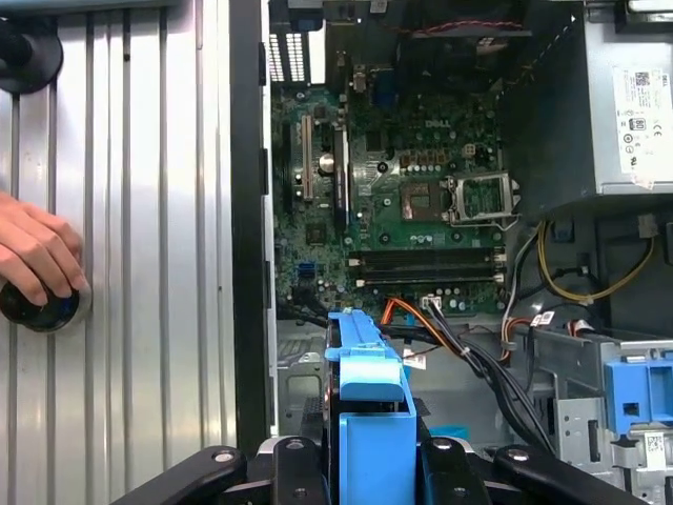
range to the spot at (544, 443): 32.0 cm
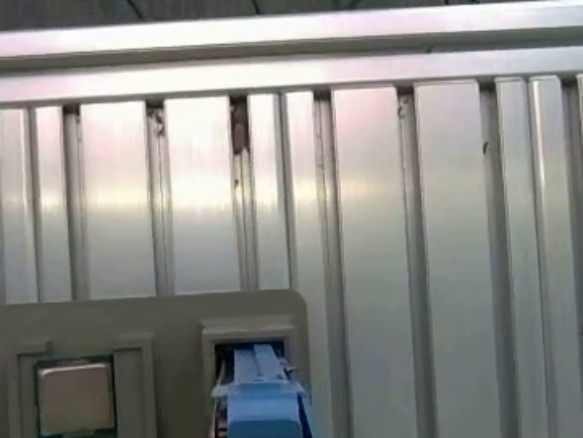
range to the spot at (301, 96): 31.2 cm
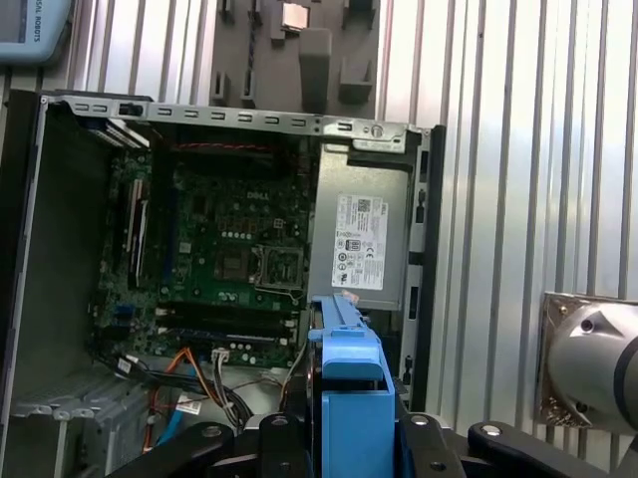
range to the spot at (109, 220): 47.1 cm
